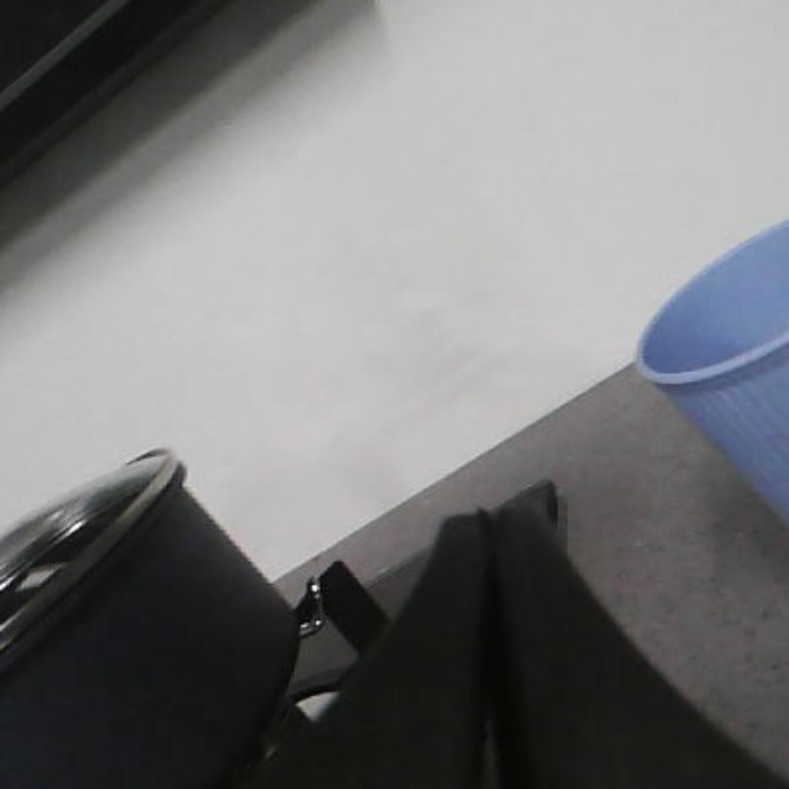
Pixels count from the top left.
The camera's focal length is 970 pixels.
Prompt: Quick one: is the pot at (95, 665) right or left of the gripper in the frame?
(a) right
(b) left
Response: (b)

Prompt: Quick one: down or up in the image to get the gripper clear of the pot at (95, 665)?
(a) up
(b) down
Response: (a)

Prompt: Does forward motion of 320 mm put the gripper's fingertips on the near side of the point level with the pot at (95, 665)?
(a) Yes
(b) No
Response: (b)

